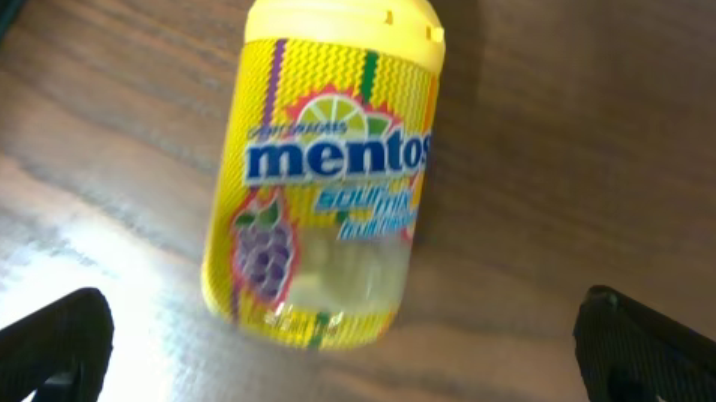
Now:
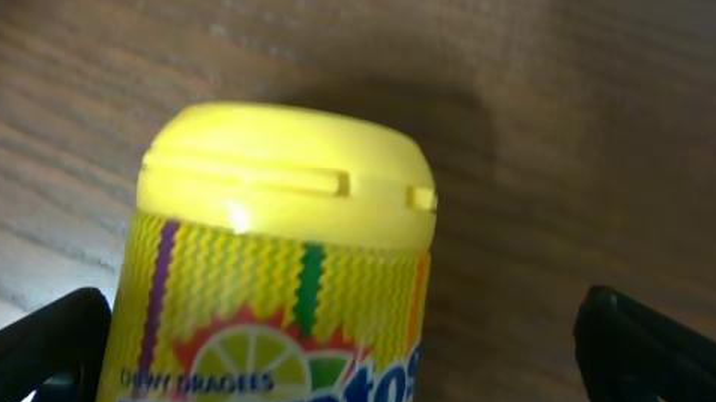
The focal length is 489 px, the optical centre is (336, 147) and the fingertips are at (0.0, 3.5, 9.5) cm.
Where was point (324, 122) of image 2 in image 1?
out of view
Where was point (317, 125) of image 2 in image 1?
out of view
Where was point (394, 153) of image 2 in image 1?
[419, 5]
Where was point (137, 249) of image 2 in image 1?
[256, 60]
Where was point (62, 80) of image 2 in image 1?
out of view
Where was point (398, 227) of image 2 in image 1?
[421, 49]
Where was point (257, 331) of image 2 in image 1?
[338, 97]
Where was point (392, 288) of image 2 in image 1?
[416, 86]
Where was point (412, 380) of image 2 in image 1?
[425, 154]
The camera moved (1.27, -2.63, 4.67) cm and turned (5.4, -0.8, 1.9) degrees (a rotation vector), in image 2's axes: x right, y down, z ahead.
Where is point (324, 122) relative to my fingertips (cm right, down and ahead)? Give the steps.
Same point in image 1: out of view, so can't triangulate
Estimated depth ≈ 7.6 cm
Right of the camera = (x − centre x) × depth / focal length = (324 − 336) × 7.6 / 489 = -0.2 cm
Down from the camera = (y − centre y) × depth / focal length = (122 − 147) × 7.6 / 489 = -0.4 cm
From the fingertips = (right, down, depth) − fingertips = (-0.2, -0.4, 7.6) − (0.0, 3.5, 9.5) = (-0.2, -3.9, -1.9) cm
Between the fingers? no
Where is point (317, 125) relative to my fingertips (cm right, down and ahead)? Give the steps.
Same point in image 1: out of view, so can't triangulate
Estimated depth ≈ 7.5 cm
Right of the camera = (x − centre x) × depth / focal length = (317 − 336) × 7.5 / 489 = -0.3 cm
Down from the camera = (y − centre y) × depth / focal length = (125 − 147) × 7.5 / 489 = -0.3 cm
From the fingertips = (right, down, depth) − fingertips = (-0.3, -0.3, 7.5) − (0.0, 3.5, 9.5) = (-0.3, -3.8, -2.0) cm
Between the fingers? no
